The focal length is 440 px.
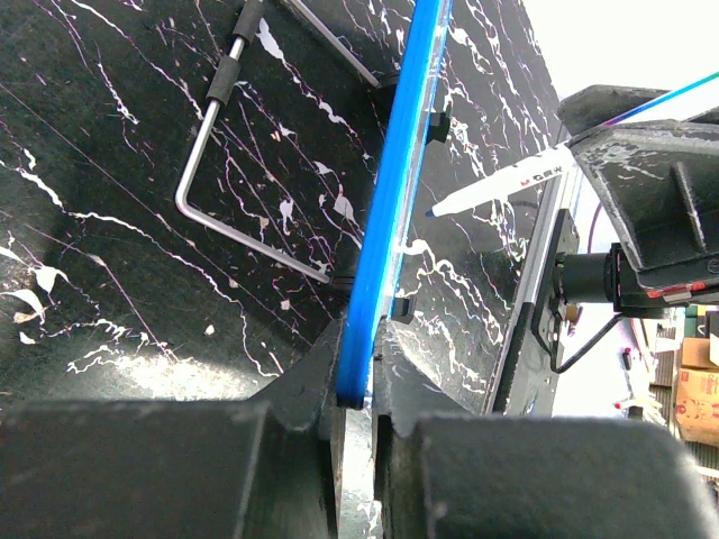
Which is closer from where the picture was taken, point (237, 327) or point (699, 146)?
point (699, 146)

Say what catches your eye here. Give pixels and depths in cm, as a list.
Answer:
- bent metal rod (196, 156): 21.8 cm

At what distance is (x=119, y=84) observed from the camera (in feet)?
0.63

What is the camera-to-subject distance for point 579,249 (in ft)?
2.11

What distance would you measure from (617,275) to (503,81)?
0.846ft

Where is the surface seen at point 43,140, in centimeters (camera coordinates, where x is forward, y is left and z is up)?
(17.2, 12.6, 5.3)

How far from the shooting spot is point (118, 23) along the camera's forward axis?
19.4 centimetres

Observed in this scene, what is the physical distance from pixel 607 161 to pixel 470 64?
0.34 meters

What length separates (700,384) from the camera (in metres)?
3.38

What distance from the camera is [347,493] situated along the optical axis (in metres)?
0.29

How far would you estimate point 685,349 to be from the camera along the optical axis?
359.9 centimetres

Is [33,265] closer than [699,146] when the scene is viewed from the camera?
No

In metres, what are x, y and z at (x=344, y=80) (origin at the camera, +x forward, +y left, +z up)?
(0.300, 0.012, 0.133)

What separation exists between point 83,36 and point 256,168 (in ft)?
0.31

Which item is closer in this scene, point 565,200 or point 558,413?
point 558,413

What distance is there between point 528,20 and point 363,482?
1.863 ft

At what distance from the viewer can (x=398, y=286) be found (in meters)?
0.33

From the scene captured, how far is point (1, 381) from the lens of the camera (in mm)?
160
